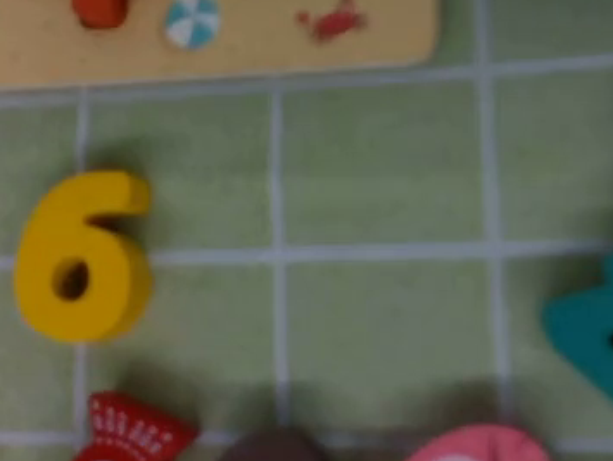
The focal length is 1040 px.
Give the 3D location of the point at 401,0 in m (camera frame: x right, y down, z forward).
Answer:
(0.023, -0.055, 0.246)

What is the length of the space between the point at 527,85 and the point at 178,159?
0.085 meters

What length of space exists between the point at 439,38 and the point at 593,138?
4.3 centimetres

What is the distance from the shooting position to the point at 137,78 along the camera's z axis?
0.837 ft

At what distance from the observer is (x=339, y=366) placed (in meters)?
0.238

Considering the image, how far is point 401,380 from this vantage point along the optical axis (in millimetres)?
235

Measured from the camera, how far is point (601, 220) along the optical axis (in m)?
0.231

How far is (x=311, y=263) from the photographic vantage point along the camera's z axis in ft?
0.797

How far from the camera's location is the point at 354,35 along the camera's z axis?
246 millimetres

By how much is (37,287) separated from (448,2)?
0.385 feet

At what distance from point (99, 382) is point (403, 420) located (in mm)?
72

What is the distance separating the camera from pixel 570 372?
0.227m

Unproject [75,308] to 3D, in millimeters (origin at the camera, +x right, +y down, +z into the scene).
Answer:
(-52, 17, 237)

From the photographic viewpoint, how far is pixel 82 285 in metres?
0.246

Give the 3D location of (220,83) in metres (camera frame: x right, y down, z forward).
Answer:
(-0.021, -0.036, 0.254)

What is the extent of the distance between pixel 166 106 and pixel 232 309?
0.175ft

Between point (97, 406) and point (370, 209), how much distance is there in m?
0.076

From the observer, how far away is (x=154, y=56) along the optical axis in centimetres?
25.5
